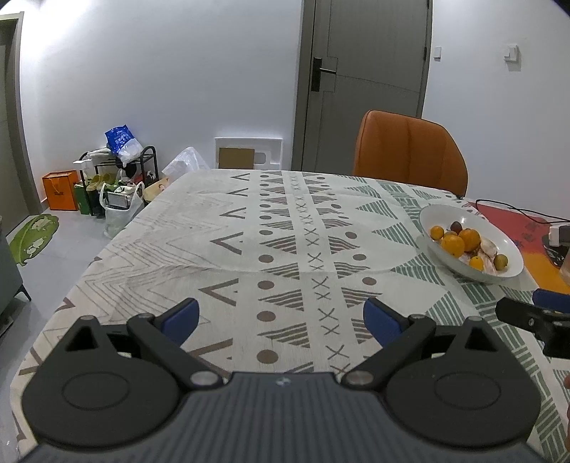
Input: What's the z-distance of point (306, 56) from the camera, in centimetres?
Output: Around 134.3 centimetres.
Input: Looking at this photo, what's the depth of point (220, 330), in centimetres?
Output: Around 22.8 centimetres.
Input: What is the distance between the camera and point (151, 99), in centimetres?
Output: Around 145.6 centimetres.
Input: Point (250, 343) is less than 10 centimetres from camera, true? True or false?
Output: False.
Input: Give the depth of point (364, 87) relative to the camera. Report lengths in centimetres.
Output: Around 143.7 centimetres.
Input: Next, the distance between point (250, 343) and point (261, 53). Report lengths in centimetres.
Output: Around 166.1 centimetres.
